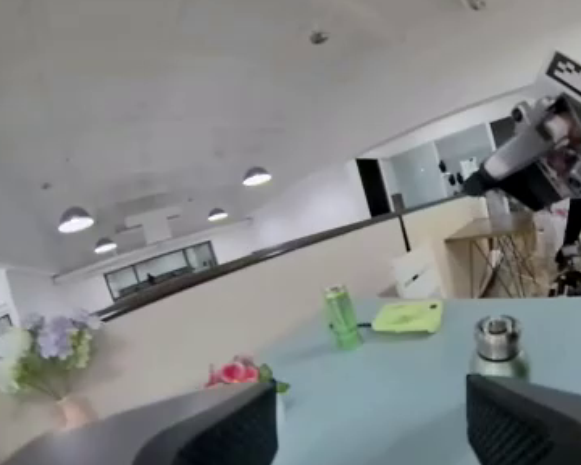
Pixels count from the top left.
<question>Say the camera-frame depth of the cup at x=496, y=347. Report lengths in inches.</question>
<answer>6.7 inches</answer>
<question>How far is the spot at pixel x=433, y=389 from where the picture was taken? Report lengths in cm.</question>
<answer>27.8 centimetres</answer>
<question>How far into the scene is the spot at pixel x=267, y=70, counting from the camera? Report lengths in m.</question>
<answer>3.493 metres</answer>
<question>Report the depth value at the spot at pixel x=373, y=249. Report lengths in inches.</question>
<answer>42.1 inches</answer>
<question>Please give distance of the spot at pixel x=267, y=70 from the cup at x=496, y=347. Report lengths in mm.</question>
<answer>4241 millimetres</answer>
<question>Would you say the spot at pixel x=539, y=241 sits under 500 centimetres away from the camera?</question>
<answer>yes</answer>
